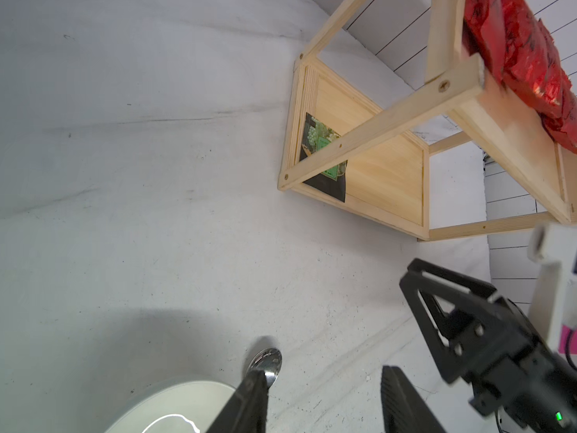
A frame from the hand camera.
Along the approach axis only, how far from the fingertips to the red sachet at (x=482, y=14)?

158 millimeters.

what sideways move puts the gripper in line with the red sachet at (x=482, y=14)?

112 millimeters to the right.

How much up-down offset separates the red sachet at (x=482, y=14) from the TCP's approach line in the tool frame?

130 millimeters up.

